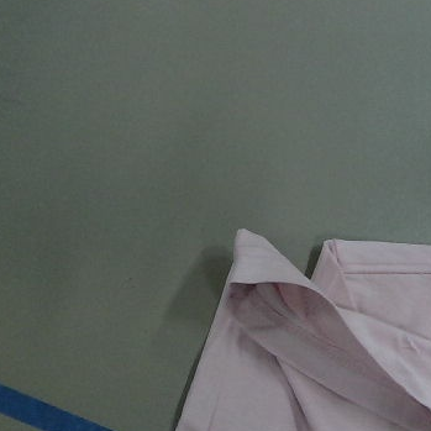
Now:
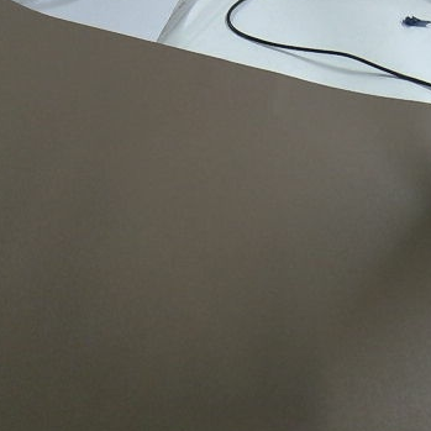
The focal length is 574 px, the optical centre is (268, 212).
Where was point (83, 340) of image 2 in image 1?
[344, 79]
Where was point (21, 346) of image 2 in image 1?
[304, 73]
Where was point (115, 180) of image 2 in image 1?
out of view
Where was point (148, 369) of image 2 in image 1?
[387, 108]
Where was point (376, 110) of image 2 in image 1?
out of view
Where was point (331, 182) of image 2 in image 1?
out of view
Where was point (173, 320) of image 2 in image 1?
[403, 79]
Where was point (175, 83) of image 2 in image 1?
out of view
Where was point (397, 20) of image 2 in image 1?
out of view
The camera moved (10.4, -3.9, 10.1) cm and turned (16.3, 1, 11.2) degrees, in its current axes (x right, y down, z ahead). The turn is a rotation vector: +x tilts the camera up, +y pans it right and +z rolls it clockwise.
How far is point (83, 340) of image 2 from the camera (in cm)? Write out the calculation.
Same point in image 1: (344, 79)
Lens distortion: small
With the camera's turn undone = (344, 79) rotated by (-16.3, -1, -11.2) degrees = (321, 233)
Parallax in x = 321 - 83 = 238 px
Pixels from centre = 321 - 268 = 53 px
Depth = (focal length · move right - pixels from centre · move ahead) / parallax = (574 · 10.4 - 53 · 10.1) / 238 = (5969.6 - 535.3) / 238 = 5434.3 / 238 = 22.8 cm
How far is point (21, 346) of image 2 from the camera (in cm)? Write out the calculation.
Same point in image 1: (304, 73)
Lens distortion: small
With the camera's turn undone = (304, 73) rotated by (-16.3, -1, -11.2) degrees = (282, 235)
Parallax in x = 282 - 21 = 261 px
Pixels from centre = 282 - 268 = 14 px
Depth = (focal length · move right - pixels from centre · move ahead) / parallax = (574 · 10.4 - 14 · 10.1) / 261 = (5969.6 - 141.4) / 261 = 5828.2 / 261 = 22.3 cm
